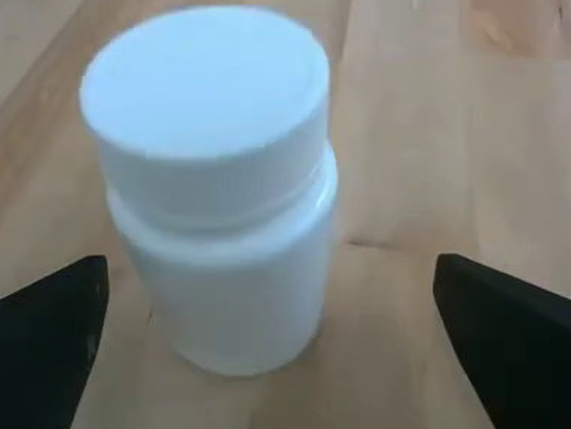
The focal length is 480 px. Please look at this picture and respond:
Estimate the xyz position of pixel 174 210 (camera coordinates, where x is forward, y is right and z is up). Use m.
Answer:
(0.064, -0.015, 0.001)

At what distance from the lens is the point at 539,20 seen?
7.75 inches

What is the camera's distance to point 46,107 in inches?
6.71

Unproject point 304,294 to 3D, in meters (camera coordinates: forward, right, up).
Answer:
(0.094, 0.003, -0.015)

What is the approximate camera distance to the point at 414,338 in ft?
0.382

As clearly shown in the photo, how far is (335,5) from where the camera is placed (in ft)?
0.684

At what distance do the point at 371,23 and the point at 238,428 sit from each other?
16.2 centimetres

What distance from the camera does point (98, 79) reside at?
0.065 metres

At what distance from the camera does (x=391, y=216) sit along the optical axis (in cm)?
13.8

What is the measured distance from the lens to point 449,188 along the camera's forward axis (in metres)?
0.144

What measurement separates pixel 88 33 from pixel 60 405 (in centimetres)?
17.1

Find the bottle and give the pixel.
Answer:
[211,186]

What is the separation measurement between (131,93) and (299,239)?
33 mm

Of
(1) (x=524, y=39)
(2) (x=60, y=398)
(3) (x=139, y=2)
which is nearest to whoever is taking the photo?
(2) (x=60, y=398)

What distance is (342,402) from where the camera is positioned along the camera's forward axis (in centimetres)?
10.8

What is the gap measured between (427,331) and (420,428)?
0.072 feet

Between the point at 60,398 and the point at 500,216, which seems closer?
the point at 60,398

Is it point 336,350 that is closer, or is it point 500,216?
point 336,350
